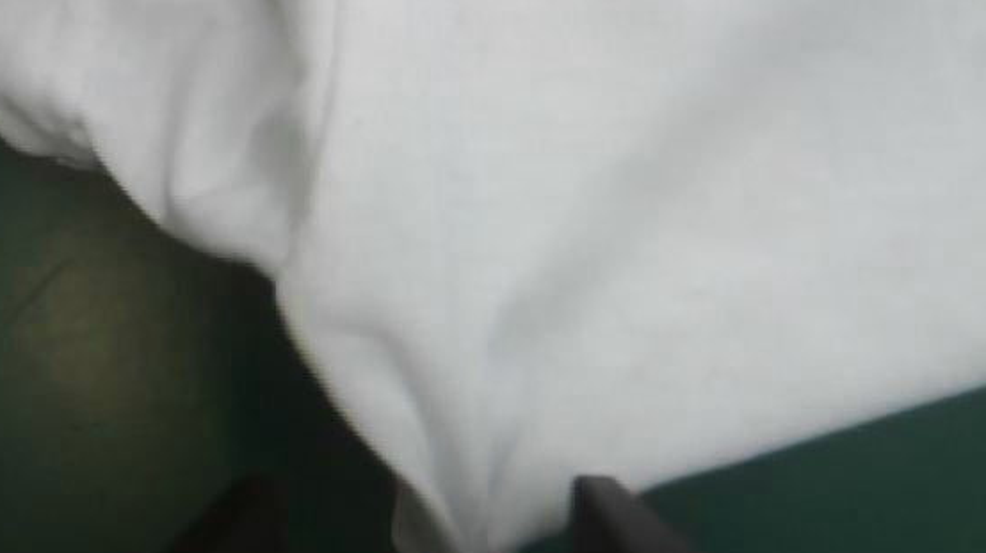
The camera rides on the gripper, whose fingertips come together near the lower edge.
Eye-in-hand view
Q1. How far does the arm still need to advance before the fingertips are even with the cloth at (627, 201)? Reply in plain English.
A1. 0.032 meters or so.

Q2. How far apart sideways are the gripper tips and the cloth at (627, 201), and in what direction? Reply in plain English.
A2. 0.030 meters to the right to line up with the cloth at (627, 201).

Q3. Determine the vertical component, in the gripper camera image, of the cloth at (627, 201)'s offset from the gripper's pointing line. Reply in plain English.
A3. A correction of 0.039 meters up.

